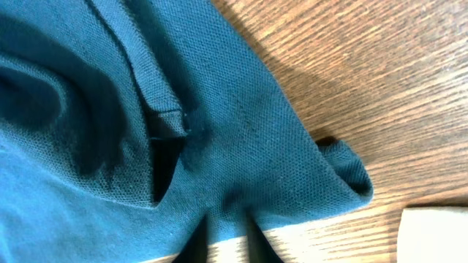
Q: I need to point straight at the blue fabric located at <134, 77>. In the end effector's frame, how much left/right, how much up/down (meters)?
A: 0.040 m left / 0.051 m up
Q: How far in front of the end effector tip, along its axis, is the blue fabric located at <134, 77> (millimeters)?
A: 25 mm
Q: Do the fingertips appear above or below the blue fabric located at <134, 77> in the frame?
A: below
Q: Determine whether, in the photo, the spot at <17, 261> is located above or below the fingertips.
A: below
